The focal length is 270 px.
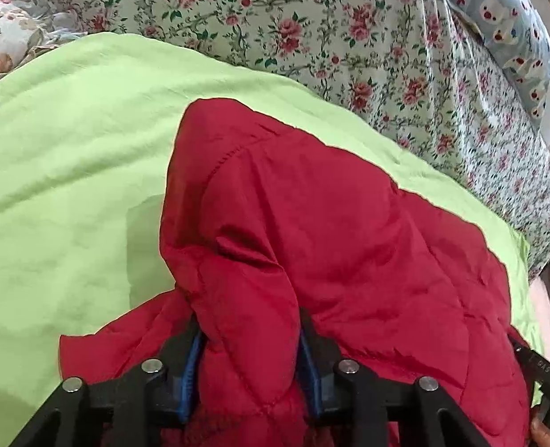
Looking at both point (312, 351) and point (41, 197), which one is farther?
point (41, 197)

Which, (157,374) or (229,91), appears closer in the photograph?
(157,374)

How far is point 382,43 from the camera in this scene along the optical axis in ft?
1.008

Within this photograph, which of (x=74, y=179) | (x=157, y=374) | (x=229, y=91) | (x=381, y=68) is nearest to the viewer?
(x=157, y=374)

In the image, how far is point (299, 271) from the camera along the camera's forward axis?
0.116m

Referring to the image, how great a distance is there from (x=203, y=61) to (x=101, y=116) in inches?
5.92

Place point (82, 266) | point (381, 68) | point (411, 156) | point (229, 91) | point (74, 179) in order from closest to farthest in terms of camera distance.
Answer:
point (82, 266) → point (74, 179) → point (229, 91) → point (381, 68) → point (411, 156)

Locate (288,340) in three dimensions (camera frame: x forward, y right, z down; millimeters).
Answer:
(88, 5, 40)

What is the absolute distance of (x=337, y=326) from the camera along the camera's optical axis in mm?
122

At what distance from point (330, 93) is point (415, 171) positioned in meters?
0.208

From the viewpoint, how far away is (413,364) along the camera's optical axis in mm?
117

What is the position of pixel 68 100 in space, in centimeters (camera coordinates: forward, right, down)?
(19.2, -19.7, -12.7)

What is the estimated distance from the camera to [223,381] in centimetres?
7.8

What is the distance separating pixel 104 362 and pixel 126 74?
27.4 cm

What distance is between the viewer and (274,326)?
8.9 centimetres

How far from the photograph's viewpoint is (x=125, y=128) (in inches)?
8.28

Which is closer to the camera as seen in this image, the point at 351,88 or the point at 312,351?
the point at 312,351

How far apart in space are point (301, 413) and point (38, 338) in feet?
0.493

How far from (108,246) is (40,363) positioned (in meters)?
0.092

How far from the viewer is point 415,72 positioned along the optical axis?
339mm

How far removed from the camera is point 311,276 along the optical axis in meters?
0.119

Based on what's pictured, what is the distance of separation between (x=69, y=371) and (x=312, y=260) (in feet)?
0.451

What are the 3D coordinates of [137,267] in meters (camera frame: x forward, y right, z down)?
(0.165, -0.092, 0.028)
